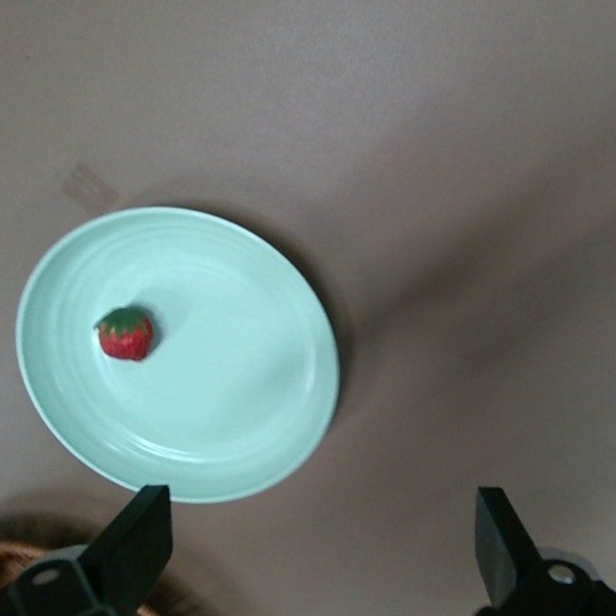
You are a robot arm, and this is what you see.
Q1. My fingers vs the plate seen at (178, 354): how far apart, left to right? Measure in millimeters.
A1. 106 mm to the left

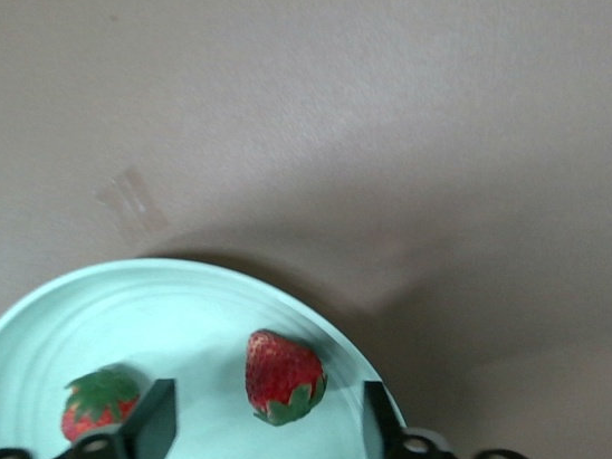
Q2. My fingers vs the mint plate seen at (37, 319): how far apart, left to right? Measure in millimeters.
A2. 98 mm to the left

